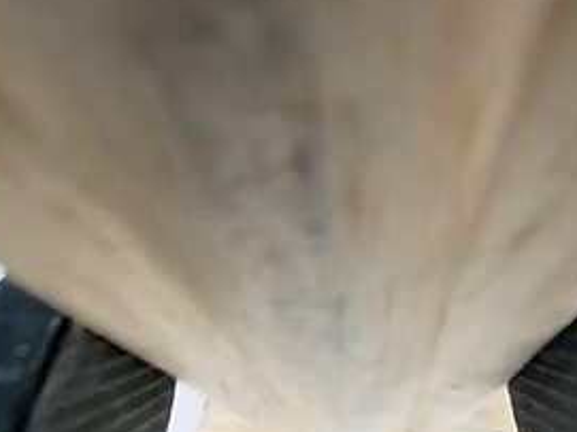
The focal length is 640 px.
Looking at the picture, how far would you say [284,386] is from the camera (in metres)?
0.077

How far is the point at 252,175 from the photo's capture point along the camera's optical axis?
0.052 metres

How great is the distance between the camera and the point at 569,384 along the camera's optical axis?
67 millimetres

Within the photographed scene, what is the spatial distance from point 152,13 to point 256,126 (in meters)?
0.011

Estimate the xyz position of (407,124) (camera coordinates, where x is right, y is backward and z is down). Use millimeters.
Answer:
(9, -46, -7)

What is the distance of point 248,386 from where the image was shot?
78mm

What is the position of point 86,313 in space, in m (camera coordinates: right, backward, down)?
(-0.020, -0.067, 0.009)

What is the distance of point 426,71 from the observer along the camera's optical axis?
0.142 ft

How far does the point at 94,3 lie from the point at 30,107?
1.1 cm

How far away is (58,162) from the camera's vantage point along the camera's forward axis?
5.2cm

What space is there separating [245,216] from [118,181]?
11mm

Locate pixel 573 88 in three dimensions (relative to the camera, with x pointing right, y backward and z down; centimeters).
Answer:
(2.0, -4.4, -0.9)

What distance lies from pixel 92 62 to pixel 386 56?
0.020 m

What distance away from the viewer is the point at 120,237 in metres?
0.059

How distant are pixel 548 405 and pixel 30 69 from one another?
0.062m

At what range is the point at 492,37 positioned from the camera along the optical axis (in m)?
0.041

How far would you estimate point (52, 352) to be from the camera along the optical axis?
0.210ft

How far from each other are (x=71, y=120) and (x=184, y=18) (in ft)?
0.043
